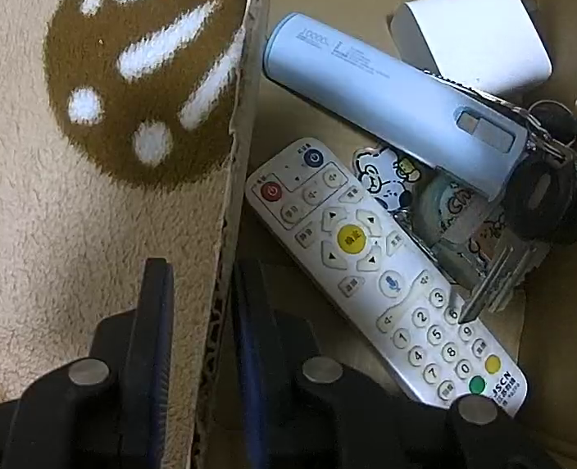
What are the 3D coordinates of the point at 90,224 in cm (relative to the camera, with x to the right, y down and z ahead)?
(-8.1, -0.3, 19.7)

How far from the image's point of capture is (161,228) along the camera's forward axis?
0.200 m

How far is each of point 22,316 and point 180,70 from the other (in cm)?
12.7

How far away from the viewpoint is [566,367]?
179mm

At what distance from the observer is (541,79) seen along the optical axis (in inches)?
8.08

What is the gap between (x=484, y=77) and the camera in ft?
0.645

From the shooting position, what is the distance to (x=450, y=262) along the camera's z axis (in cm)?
19.6

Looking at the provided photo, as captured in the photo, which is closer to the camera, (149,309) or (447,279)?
(149,309)

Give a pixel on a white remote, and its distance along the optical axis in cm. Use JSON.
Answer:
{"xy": [379, 274], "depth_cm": 19.1}

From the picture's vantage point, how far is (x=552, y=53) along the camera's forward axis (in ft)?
0.679

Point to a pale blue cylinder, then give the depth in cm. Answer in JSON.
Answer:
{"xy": [388, 102], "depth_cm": 18.1}

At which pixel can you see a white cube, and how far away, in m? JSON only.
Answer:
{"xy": [470, 40], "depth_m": 0.198}

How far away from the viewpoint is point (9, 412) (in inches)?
2.89

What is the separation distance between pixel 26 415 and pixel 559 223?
0.161 metres

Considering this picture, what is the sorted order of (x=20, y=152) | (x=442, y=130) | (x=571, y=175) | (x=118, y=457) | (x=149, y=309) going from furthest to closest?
(x=20, y=152), (x=442, y=130), (x=571, y=175), (x=149, y=309), (x=118, y=457)

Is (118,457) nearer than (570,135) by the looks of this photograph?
Yes

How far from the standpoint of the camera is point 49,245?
193mm

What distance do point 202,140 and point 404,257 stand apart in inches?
3.78

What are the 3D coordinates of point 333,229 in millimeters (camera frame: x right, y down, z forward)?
(17, -2, 192)

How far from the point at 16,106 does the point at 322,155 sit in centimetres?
13.8
